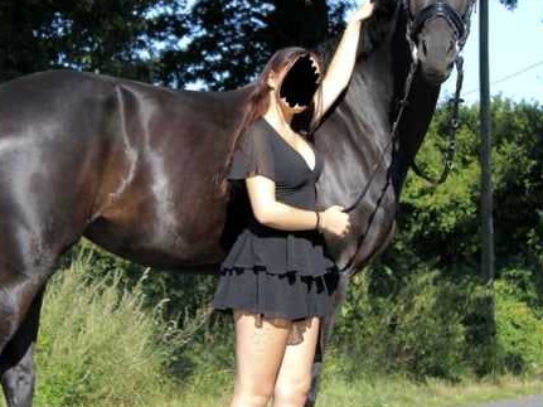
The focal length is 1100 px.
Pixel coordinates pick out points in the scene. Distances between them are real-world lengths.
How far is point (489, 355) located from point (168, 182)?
14.1 meters

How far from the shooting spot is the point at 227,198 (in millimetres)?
5836

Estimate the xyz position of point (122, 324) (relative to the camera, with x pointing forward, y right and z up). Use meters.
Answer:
(11.46, -1.56, -1.27)

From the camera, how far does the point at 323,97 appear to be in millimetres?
6016

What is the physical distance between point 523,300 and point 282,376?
1860cm

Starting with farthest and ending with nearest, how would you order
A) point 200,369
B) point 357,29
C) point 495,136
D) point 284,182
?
point 495,136
point 200,369
point 357,29
point 284,182

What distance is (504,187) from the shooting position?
110 ft

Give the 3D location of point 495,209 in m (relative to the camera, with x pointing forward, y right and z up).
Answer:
(33.22, 6.70, -0.19)

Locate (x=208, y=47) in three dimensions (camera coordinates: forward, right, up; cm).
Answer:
(2093, -120, 298)

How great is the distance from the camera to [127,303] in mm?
11661

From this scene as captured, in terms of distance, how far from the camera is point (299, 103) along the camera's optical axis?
18.4 feet

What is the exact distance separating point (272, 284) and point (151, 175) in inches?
37.4

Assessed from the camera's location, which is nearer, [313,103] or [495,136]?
[313,103]

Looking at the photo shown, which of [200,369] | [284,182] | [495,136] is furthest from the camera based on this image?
[495,136]

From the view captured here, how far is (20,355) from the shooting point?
576 cm

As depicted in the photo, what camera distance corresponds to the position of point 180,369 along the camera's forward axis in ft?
41.7

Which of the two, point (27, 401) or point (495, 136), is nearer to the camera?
point (27, 401)

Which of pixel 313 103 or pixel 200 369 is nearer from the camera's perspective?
pixel 313 103

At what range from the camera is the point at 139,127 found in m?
5.82

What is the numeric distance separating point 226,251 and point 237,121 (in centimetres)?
72

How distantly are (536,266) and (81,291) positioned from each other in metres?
15.5

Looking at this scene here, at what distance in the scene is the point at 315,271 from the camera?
5.35 meters

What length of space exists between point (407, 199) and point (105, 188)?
24.3 metres
